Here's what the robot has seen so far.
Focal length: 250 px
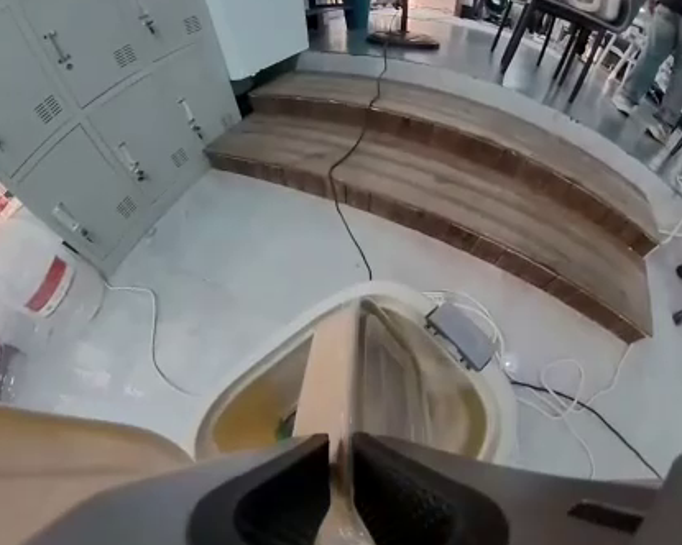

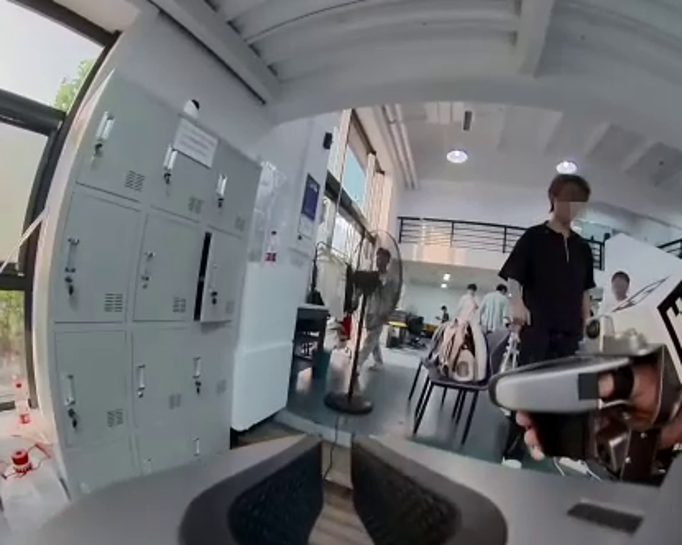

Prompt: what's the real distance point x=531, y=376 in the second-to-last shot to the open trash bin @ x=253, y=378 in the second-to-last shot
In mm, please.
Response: 700

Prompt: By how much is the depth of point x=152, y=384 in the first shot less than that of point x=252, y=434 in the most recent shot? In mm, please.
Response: 795

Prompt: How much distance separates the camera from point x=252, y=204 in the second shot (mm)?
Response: 1390

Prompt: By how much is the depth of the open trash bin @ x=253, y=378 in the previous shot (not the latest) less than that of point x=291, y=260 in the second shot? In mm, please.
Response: 2357

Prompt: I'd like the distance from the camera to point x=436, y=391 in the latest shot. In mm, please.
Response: 2474

